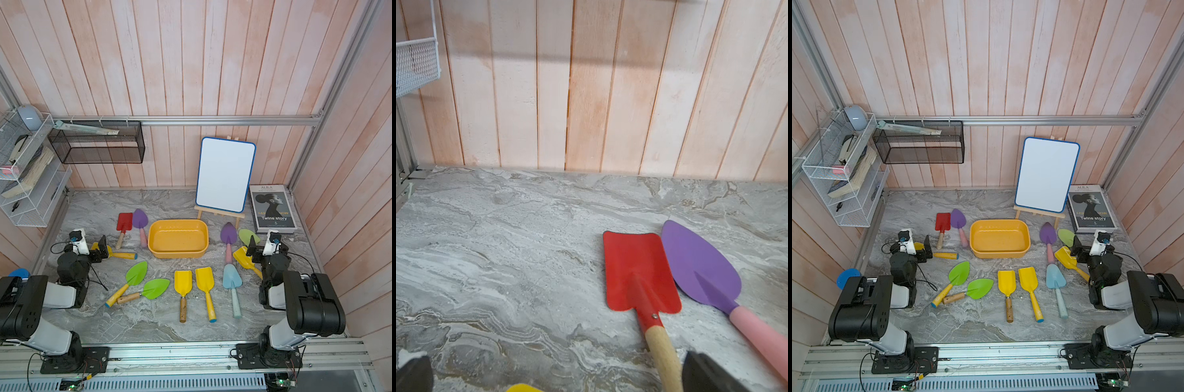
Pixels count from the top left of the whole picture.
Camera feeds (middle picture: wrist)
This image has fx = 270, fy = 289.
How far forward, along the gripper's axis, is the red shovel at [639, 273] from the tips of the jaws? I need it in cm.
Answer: 14.9 centimetres
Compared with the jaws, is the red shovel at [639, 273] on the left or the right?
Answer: Right
